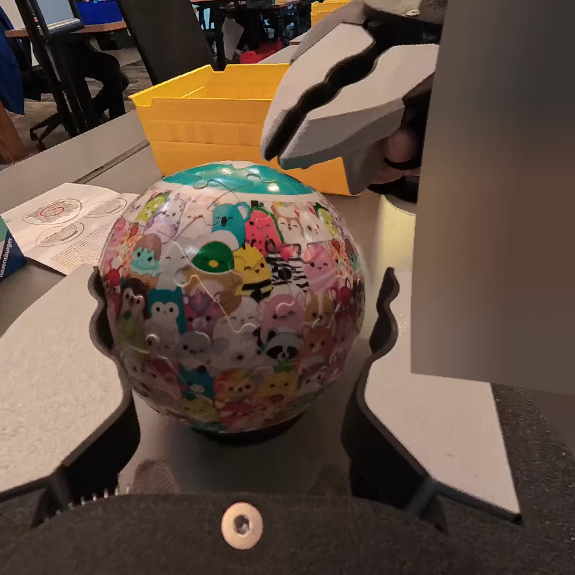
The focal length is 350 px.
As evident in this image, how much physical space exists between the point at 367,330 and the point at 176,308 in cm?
17.0

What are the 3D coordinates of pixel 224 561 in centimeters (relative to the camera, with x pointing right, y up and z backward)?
(-0.9, -3.6, -4.6)

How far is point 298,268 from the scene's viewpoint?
0.117 metres

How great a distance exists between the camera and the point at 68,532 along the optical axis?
0.148ft

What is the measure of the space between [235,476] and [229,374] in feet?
0.292

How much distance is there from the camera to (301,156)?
15.2cm

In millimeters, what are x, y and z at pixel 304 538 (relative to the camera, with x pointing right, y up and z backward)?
(2, -35, -50)

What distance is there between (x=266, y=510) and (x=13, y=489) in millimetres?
41

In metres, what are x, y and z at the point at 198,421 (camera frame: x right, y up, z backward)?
(-0.035, -0.050, -0.128)

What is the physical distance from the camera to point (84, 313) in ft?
0.290

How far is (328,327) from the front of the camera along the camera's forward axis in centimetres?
12.2

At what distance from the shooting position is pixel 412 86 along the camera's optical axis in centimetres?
15.5

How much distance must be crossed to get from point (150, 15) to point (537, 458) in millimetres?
1536

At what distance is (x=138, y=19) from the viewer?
1.087 metres

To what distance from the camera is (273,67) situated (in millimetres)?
514

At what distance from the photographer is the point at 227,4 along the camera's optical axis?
3.916 metres
